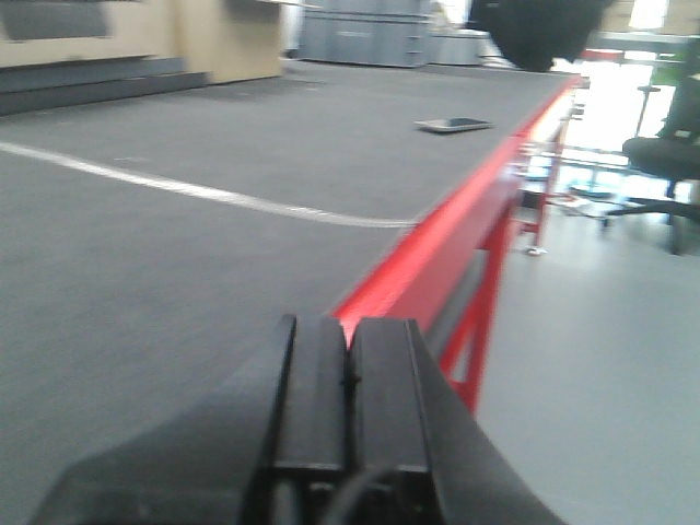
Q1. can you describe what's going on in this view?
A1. the camera is looking along a wide dark grey table, with the gripper's black fingers at the bottom of the frame. some boxes and bins sit toward the back, and a small flat object lies near the table's edge. off to the right there's a grey floor with a chair in the bright background.

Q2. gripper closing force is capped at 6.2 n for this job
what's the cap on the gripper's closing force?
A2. the closing force is capped at 6.2 n.

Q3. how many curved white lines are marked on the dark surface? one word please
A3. one

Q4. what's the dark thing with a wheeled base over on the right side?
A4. it's a black office chair.

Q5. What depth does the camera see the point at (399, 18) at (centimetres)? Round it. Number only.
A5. 219

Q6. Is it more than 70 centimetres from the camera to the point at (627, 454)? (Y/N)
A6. Y

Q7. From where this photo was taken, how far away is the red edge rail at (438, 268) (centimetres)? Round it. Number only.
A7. 55

